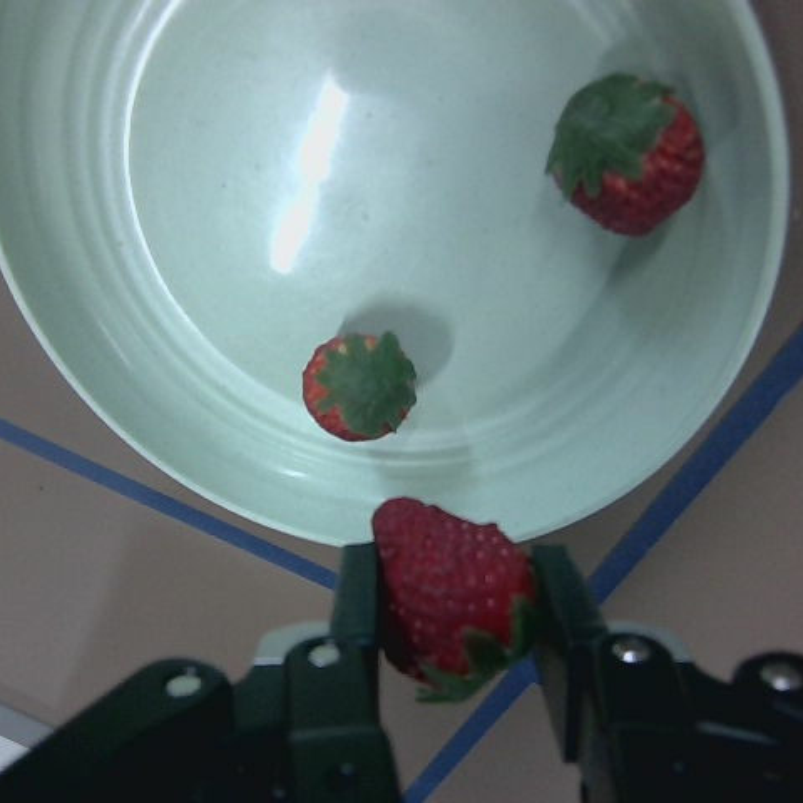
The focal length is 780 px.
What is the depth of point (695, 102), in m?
0.168
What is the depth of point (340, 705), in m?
0.098
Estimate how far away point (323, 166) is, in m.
0.201
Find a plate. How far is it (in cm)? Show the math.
Position in the image: (223, 184)
Opposite edges: (4, 272), (777, 272)
Apparent size = 777 - 4 = 773 px
True size ≈ 19.4 cm
Depth = focal length × true size / apparent size = 780 × 19.4 / 773 = 19.6 cm
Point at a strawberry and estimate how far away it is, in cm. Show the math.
Position in the image: (628, 149)
Opposite edges: (577, 94), (674, 211)
Apparent size = √((674 - 577)² + (211 - 94)²) = 152 px
True size ≈ 3.2 cm
Depth = focal length × true size / apparent size = 780 × 3.2 / 152 = 16.4 cm
